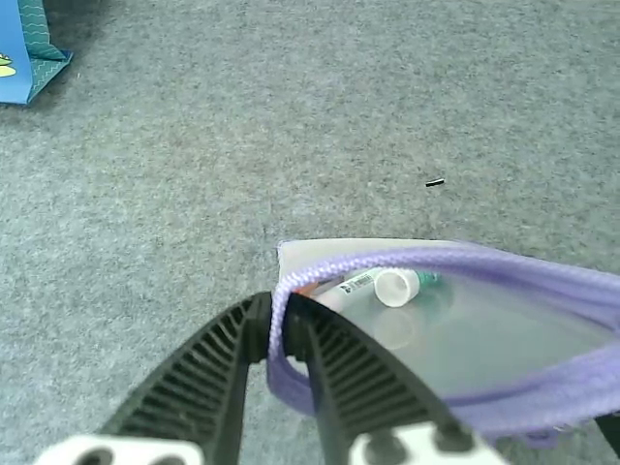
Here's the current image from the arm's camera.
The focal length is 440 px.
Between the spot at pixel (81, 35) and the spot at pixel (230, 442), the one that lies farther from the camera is the spot at pixel (81, 35).
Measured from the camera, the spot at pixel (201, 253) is 27 cm away.
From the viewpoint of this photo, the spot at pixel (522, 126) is 30 cm away.
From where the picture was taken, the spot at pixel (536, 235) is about 28 cm away.
